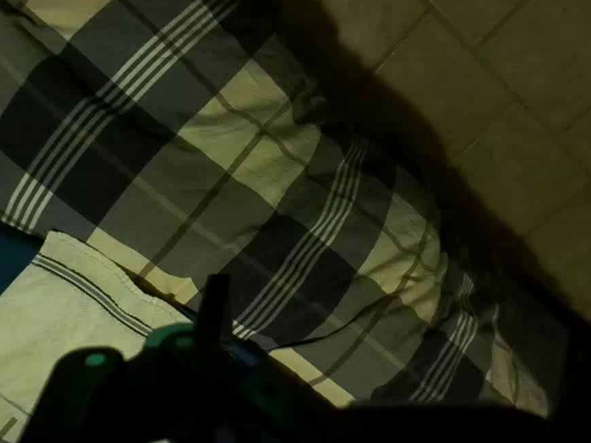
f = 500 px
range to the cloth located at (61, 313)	24.6 inches.
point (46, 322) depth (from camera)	24.8 inches.
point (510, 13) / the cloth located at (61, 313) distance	37.3 inches.
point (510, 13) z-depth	38.7 inches.
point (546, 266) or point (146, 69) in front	Point (146, 69).
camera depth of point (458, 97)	41.3 inches.
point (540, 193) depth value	44.6 inches.
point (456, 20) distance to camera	38.9 inches.
